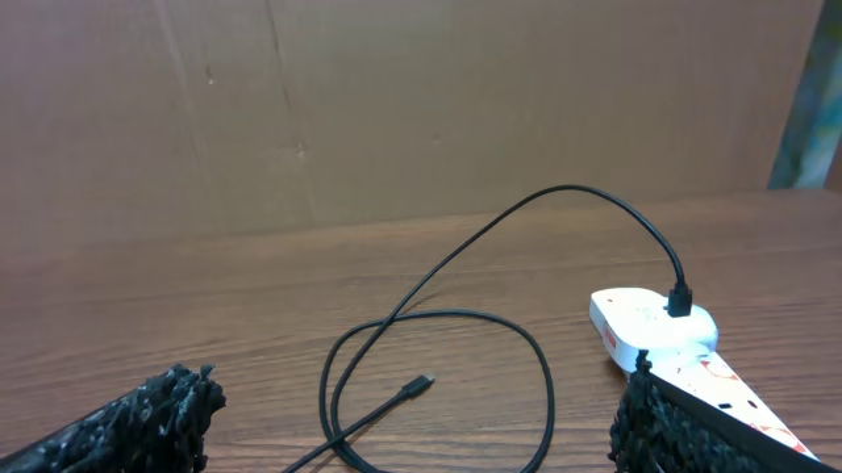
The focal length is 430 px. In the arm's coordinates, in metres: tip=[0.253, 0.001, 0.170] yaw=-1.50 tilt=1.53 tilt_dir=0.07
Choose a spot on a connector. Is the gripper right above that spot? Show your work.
Connector: at (679, 301)
Where the gripper would land: below the image
Offset right in the image ≈ 0.168 m
Offset up in the image ≈ 0.171 m
Image right, in the arm's axes = (cos(yaw), sin(yaw)) = (cos(-1.50), sin(-1.50)) = (0.071, -0.997)
Image up, in the arm's axes = (-sin(yaw), cos(yaw)) = (0.997, 0.071)
Move = offset right × image right + offset up × image up = 0.168 × (0.071, -0.997) + 0.171 × (0.997, 0.071) = (0.182, -0.155) m
Goal = tip + move = (0.253, 0.001) + (0.182, -0.155) = (0.435, -0.154) m
Distance to move = √(0.182² + (-0.155)²) = 0.239 m
Lined up (within 0.02 m)? 0.239 ≥ 0.02, so no
